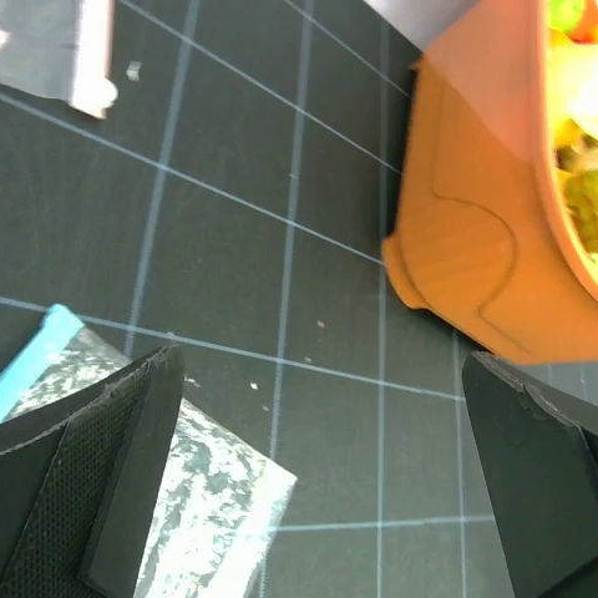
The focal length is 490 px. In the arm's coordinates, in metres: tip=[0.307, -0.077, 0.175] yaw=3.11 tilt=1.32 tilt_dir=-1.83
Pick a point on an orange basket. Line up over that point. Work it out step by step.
Orange basket: pixel (484, 252)
Where the gripper would land: (125, 413)
Error right in the image ≈ 0.217 m
Error up in the image ≈ 0.131 m
Image right, in the arm's axes = (cos(yaw), sin(yaw)) = (cos(3.11), sin(3.11)) = (-1.000, 0.032)
Image up, in the arm's axes = (-sin(yaw), cos(yaw)) = (-0.032, -1.000)
Move = error right × image right + error up × image up = 0.217 × (-1.000, 0.032) + 0.131 × (-0.032, -1.000) = (-0.221, -0.124) m
New position = tip + move = (0.307, -0.077) + (-0.221, -0.124) = (0.086, -0.201) m
Distance to move = √((-0.221)² + (-0.124)²) = 0.253 m
Lined up before moving (within 0.02 m)? 0.253 ≥ 0.02, so no
